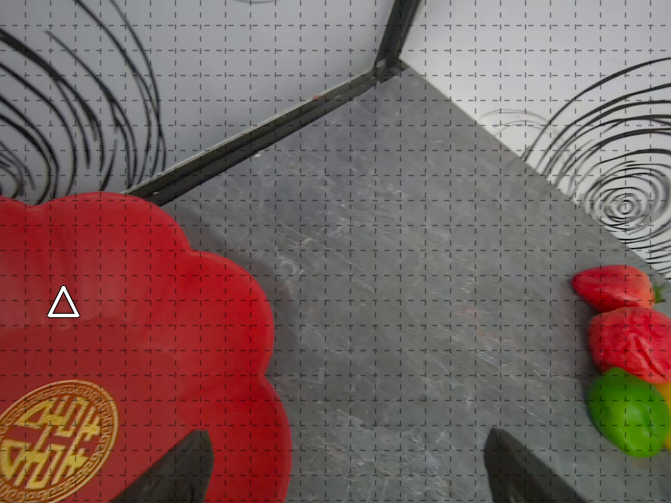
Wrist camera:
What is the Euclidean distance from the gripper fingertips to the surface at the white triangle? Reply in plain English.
Distance is 21.4 cm.
